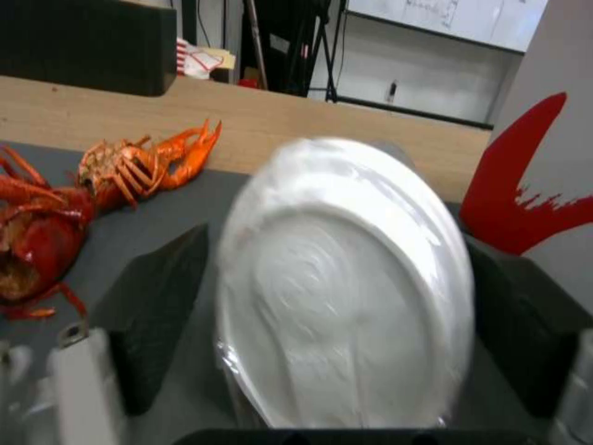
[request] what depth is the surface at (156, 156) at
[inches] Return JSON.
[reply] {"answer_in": 8.8}
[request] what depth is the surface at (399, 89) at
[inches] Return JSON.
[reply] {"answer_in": 98.9}
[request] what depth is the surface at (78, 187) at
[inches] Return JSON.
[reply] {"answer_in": 7.5}
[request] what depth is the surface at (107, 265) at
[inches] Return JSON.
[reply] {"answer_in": 6.7}
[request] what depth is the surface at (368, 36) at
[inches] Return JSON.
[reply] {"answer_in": 90.5}
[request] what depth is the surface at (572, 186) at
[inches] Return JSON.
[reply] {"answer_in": 6.2}
